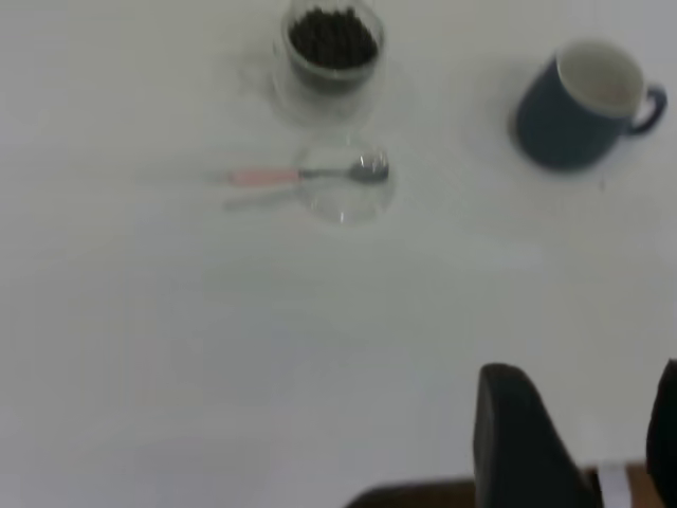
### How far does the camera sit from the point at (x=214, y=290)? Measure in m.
Around 0.501 meters.

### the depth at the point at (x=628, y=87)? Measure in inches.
Estimated at 21.0 inches.

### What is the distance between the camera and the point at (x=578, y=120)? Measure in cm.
53.1 centimeters.

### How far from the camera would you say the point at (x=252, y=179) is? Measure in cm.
Its depth is about 54.4 centimeters.

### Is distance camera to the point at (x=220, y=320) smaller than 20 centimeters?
no

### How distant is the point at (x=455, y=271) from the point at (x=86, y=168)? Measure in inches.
Around 12.3 inches, point to point.

